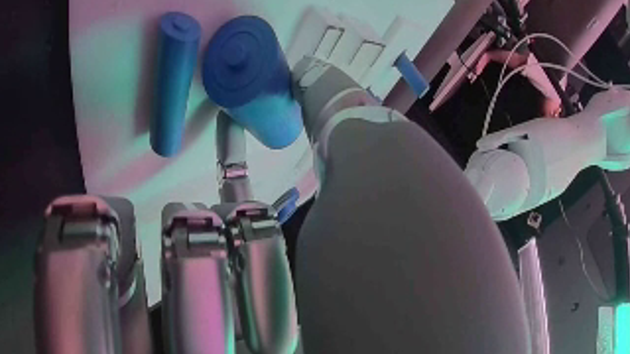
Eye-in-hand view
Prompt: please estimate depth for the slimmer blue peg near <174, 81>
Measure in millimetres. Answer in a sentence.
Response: The camera sees the slimmer blue peg near <174, 81> at a depth of 84 millimetres.

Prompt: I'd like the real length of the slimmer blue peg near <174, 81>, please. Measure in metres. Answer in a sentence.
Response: In real life, the slimmer blue peg near <174, 81> is about 0.050 metres long.

